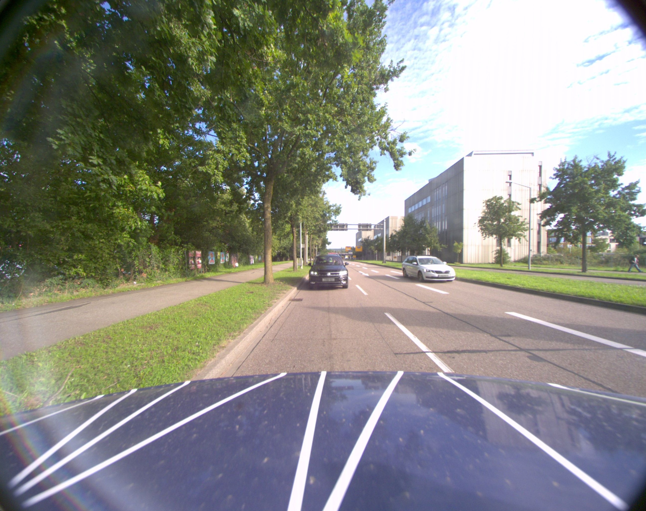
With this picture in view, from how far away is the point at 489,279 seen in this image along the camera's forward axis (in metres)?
11.7

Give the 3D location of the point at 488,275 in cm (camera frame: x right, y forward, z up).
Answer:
(1047, 1445, -110)

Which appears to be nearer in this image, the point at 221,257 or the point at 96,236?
the point at 96,236

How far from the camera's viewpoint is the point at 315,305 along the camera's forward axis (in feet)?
25.8

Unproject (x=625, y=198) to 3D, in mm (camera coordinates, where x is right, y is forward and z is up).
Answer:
(26037, 19615, 5147)

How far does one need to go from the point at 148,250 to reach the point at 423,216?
204 ft

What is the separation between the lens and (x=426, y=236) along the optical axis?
50.8m

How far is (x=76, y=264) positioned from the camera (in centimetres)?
665

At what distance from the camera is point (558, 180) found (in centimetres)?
2137

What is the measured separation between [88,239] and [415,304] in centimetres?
1150

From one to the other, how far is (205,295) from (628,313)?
12.9 m

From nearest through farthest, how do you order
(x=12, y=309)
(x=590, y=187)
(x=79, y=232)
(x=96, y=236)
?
(x=12, y=309)
(x=79, y=232)
(x=96, y=236)
(x=590, y=187)

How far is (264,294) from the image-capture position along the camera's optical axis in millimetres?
9182

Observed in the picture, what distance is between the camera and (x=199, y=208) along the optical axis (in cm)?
1630

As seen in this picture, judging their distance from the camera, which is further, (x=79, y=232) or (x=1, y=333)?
(x=79, y=232)

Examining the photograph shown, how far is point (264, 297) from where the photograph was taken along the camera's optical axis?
8316 mm

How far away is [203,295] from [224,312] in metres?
3.24

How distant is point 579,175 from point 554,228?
6192mm

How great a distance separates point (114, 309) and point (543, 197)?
3388cm

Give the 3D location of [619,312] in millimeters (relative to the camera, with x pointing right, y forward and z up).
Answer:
(7722, 5930, -1408)

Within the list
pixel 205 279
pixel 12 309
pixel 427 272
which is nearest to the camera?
pixel 12 309

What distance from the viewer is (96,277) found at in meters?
7.65

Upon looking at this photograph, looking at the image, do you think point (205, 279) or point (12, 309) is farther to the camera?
point (205, 279)
